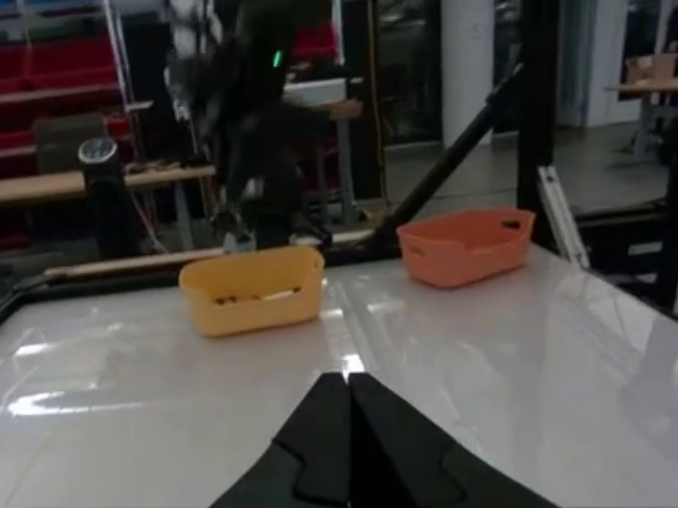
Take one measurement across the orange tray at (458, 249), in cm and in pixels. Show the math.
Real span ≈ 16.0 cm
Edges: (403, 262), (530, 233)
Span in pixels = √((530 − 403)² + (262 − 233)²) = 130 px
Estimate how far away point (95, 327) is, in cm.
64.4
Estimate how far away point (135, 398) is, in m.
0.474
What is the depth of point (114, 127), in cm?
352.2
